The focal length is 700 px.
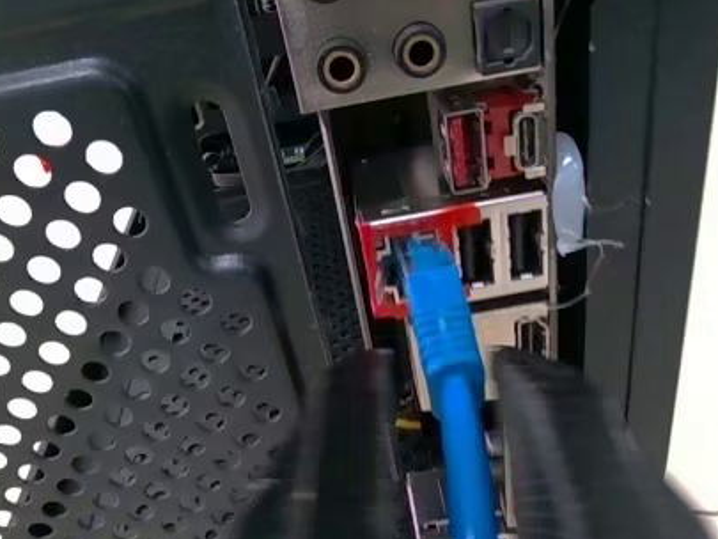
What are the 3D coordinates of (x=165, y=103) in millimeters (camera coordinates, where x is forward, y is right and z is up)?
(101, -27, 23)

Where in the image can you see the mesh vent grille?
[22,398]

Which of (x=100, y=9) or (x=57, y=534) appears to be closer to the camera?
(x=100, y=9)

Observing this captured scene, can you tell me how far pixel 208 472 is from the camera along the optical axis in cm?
14.0

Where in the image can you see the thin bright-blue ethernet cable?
[467,506]

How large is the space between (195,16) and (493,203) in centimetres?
5.4

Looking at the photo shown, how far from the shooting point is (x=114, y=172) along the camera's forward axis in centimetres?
10.4

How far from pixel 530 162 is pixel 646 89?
20 mm

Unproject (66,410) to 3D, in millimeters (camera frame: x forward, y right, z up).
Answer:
(127, -53, -26)

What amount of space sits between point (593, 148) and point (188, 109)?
0.205 feet

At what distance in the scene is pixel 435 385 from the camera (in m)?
0.091

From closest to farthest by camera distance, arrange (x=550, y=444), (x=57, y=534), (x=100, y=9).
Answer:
(x=550, y=444), (x=100, y=9), (x=57, y=534)

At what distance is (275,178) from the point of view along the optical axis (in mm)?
109

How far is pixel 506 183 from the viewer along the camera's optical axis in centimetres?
12.0

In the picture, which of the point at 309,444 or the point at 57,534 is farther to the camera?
the point at 57,534

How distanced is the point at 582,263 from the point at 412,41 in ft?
0.167

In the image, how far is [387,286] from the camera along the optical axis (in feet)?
0.400

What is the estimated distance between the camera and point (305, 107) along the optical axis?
0.338 feet

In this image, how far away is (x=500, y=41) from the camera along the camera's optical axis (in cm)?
10.2
